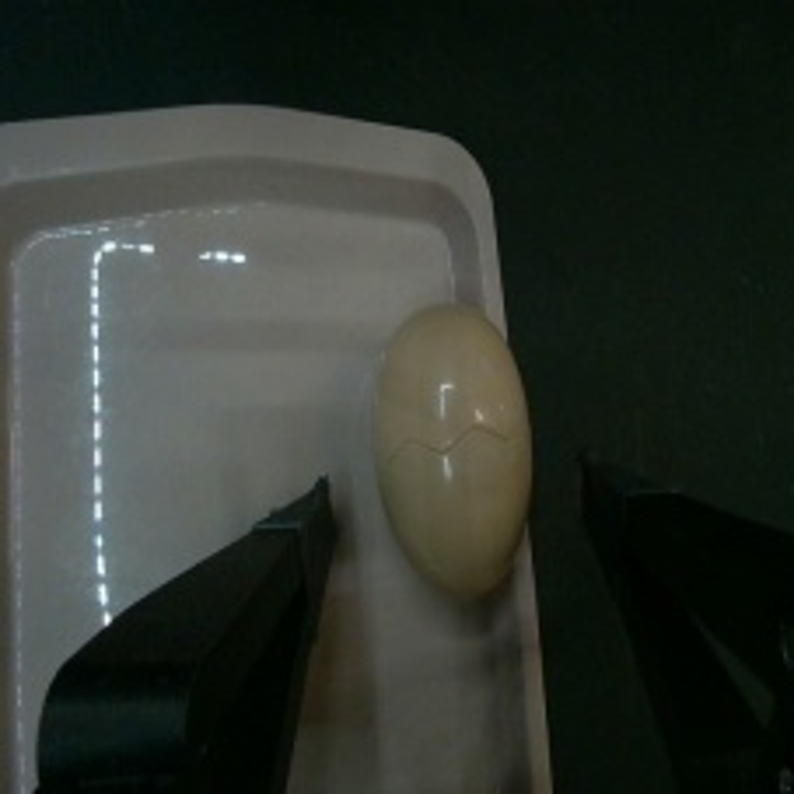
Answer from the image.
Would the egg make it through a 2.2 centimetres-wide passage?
No
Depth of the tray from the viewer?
Roughly 16.8 centimetres
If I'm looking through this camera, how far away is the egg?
Roughly 14.7 centimetres
